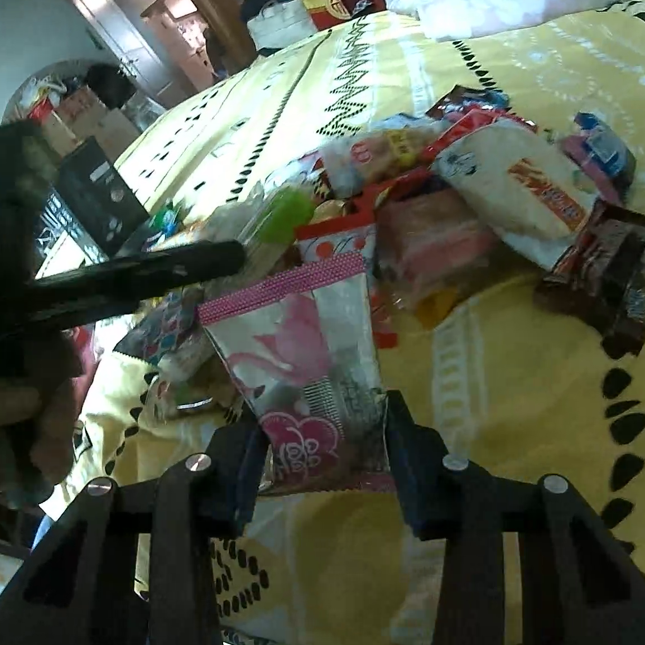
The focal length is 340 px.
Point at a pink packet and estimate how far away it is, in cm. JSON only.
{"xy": [292, 338], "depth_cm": 9.5}
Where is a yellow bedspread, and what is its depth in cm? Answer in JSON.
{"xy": [328, 578], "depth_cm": 12.0}
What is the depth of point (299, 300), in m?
0.093
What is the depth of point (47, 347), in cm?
8.8
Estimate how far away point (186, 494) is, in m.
0.066
